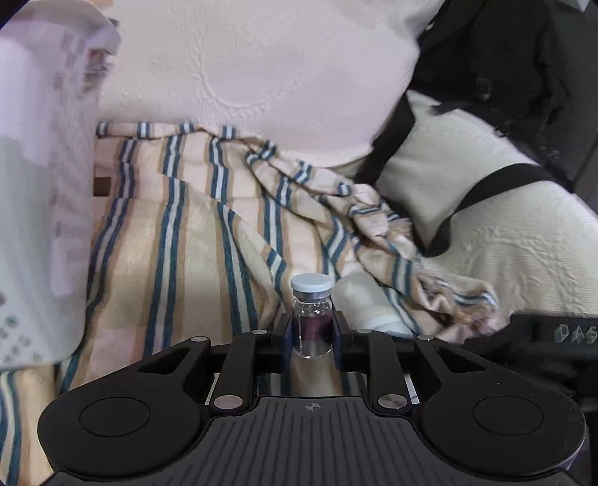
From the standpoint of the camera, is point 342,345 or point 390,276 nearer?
point 342,345

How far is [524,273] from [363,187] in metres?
0.236

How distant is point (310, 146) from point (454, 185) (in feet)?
0.700

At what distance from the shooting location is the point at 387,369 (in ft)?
0.241

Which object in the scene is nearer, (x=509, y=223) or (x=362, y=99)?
(x=509, y=223)

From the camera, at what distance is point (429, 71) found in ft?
1.265

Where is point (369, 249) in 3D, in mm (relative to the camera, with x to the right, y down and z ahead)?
(68, -4, 286)

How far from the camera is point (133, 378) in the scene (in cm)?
6.2

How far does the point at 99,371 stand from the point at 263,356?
12.6 centimetres

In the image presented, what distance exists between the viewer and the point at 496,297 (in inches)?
9.24

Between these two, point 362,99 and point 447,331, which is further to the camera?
point 362,99

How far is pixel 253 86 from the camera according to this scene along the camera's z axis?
0.312m

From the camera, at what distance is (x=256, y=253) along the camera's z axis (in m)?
0.250

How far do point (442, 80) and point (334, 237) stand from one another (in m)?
0.367

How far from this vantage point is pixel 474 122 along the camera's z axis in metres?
0.326

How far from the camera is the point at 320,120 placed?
378 mm

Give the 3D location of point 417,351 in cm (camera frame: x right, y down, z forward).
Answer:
(3.9, 3.4, 8.6)

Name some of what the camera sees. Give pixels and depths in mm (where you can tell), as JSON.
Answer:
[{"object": "perforated basket", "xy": [41, 187]}, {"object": "glass vial", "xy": [312, 322]}, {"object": "striped blanket", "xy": [179, 239], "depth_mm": 232}, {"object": "white pillow", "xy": [262, 67], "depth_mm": 301}]
